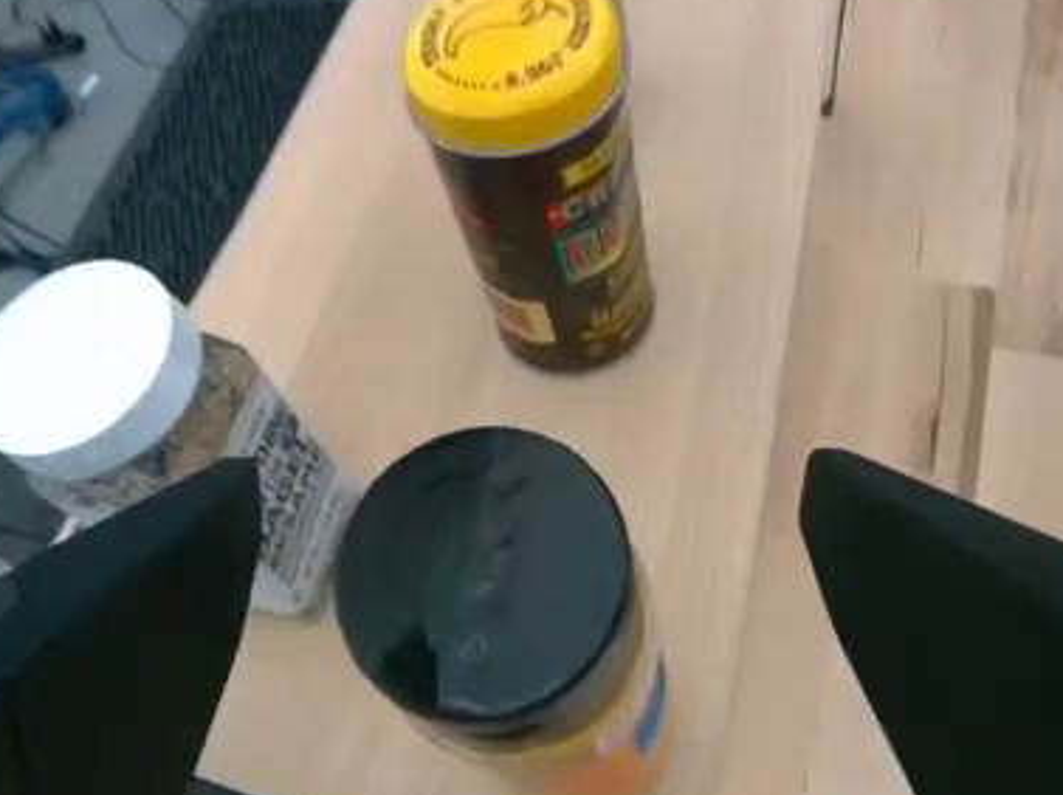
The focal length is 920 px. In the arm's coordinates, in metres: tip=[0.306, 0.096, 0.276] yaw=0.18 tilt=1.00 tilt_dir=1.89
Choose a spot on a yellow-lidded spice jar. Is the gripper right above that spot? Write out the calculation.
Yellow-lidded spice jar: pixel (514, 52)
Going straight down, the gripper lands at: (573, 583)
Error right in the image ~ -0.003 m
Error up in the image ~ 0.111 m
Image right, in the arm's axes = (cos(yaw), sin(yaw)) = (cos(0.18), sin(0.18)) = (0.984, 0.179)
Image up, in the arm's axes = (-sin(yaw), cos(yaw)) = (-0.179, 0.984)
Move = error right * image right + error up * image up = -0.003 * (0.984, 0.179) + 0.111 * (-0.179, 0.984) = (-0.023, 0.109) m
Target = tip + move = (0.306, 0.096) + (-0.023, 0.109) = (0.283, 0.205) m
Distance to move = sqrt((-0.023)**2 + 0.109**2) = 0.111 m
Lined up (within 0.02 m)? 0.111 >= 0.02, so no
